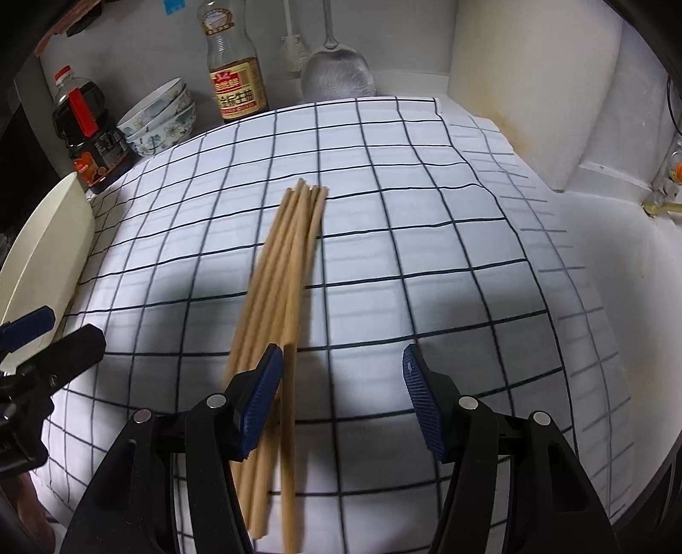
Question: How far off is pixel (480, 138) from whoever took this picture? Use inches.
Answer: Looks like 9.1 inches.

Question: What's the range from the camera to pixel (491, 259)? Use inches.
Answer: 6.2 inches.

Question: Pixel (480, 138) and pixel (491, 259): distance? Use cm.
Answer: About 17.7 centimeters apart.

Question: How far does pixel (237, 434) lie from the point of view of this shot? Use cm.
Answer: It's 6.6 centimeters away.

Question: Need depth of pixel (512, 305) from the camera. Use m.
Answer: 0.139 meters or so.

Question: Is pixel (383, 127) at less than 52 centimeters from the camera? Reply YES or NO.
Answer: YES

